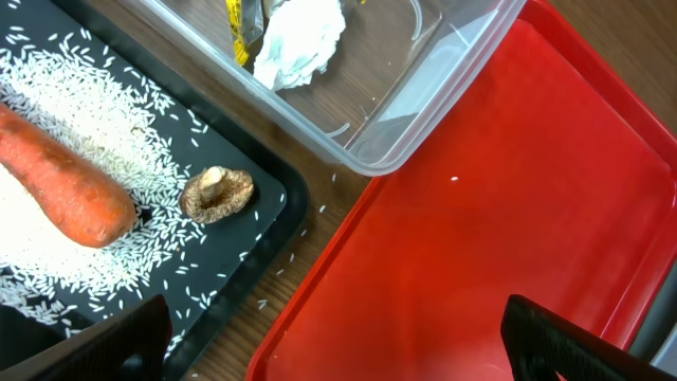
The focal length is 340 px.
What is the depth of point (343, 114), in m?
0.264
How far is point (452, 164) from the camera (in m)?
0.286
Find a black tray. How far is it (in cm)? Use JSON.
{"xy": [273, 174], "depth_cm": 24.7}
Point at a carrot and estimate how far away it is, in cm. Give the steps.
Pixel: (86, 202)
Edges: (38, 203), (74, 153)
Size in the image = √((74 - 38)² + (203 - 153)²) = 62 px
Real size ≈ 3.3 cm
Depth = focal length · real size / size in the image = 340 · 3.3 / 62 = 18.1 cm
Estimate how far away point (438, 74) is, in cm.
20.1
